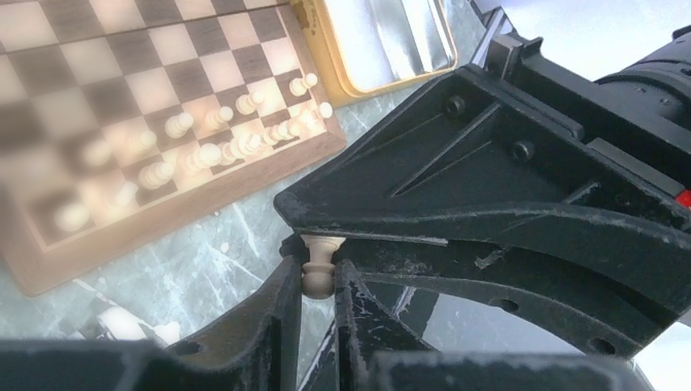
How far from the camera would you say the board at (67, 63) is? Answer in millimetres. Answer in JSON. {"estimate_mm": 293}
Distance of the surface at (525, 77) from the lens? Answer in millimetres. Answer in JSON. {"estimate_mm": 154}
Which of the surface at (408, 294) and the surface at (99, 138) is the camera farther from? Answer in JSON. {"estimate": "surface at (408, 294)"}
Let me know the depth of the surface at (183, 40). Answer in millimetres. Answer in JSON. {"estimate_mm": 347}
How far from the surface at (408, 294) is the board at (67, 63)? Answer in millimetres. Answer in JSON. {"estimate_mm": 383}
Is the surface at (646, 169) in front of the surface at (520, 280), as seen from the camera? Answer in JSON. {"estimate": true}
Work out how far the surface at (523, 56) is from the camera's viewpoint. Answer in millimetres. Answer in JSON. {"estimate_mm": 152}
